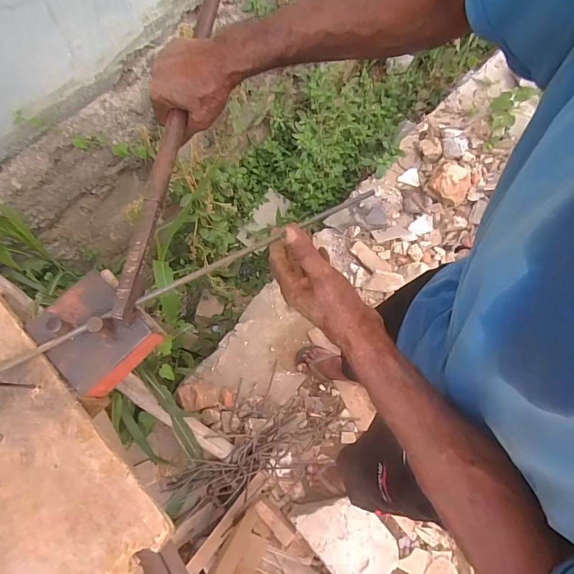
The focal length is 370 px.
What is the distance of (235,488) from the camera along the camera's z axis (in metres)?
1.142

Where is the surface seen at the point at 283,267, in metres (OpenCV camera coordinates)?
(-0.004, -0.021, 0.394)

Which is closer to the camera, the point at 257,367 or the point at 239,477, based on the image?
the point at 239,477

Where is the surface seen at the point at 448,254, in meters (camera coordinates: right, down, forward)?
(0.641, -0.128, 1.487)

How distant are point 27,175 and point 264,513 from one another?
124.6 cm

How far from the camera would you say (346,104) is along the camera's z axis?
6.613 ft

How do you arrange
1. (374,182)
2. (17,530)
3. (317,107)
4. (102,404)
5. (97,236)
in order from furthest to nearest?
(317,107), (374,182), (97,236), (102,404), (17,530)

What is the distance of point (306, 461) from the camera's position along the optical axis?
4.106ft

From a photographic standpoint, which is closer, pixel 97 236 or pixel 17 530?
pixel 17 530

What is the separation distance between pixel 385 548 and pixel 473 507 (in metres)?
1.044

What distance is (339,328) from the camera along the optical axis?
0.340m

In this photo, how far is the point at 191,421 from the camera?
1.086 metres

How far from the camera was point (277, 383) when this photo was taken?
52.58 inches

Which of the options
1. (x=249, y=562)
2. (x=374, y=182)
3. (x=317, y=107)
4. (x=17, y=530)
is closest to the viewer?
(x=17, y=530)

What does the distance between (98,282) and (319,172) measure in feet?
5.164

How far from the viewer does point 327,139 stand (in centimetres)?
187.6

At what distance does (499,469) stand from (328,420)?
1069 millimetres

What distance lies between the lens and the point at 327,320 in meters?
0.345

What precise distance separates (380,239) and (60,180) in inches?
44.81

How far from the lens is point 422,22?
35.2cm

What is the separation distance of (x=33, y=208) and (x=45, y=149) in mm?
183

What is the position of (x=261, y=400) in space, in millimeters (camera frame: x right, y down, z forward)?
(-90, 396, 1307)
